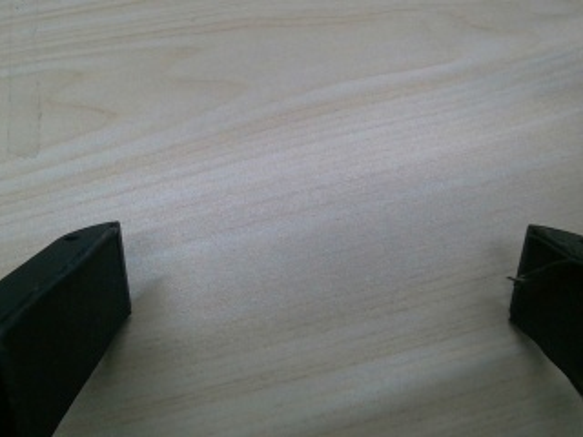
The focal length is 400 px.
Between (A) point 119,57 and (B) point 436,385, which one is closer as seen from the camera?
(B) point 436,385

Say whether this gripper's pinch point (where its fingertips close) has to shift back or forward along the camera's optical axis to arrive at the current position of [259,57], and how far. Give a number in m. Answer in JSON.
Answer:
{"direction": "forward", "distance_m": 0.023}

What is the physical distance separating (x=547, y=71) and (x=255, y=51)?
10.0cm

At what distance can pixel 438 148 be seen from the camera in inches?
4.75

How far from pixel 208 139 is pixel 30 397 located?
8.3 cm

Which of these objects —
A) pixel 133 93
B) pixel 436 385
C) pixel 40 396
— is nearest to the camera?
pixel 40 396

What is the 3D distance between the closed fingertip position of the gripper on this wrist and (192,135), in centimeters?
5.1

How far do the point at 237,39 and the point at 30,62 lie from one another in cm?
7.3

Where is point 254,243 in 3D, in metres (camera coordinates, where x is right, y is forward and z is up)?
(-0.010, 0.107, -0.007)

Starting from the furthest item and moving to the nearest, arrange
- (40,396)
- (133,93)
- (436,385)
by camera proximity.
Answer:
1. (133,93)
2. (436,385)
3. (40,396)

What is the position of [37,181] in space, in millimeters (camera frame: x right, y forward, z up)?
(-75, 114, 11)

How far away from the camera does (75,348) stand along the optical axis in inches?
2.69

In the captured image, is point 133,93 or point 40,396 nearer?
point 40,396

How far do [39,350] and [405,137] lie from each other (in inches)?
4.21

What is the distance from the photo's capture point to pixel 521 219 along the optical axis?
11.1 centimetres

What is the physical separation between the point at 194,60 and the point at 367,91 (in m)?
0.06

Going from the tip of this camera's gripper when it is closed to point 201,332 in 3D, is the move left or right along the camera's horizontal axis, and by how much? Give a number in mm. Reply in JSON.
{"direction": "left", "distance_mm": 30}

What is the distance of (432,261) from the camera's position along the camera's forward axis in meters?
0.10

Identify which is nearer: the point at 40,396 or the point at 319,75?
the point at 40,396

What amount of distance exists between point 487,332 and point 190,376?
7.2 cm

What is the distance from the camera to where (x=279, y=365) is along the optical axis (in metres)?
0.09

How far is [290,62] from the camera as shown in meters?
0.14

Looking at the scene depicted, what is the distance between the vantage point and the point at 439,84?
0.13 m

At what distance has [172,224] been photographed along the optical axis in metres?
0.11

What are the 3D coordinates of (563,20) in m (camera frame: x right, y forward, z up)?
(0.100, 0.146, 0.073)

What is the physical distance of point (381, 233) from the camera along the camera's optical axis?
108 millimetres

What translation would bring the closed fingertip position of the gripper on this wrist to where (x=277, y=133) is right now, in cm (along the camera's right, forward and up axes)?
(-1.2, 0.9, 3.4)
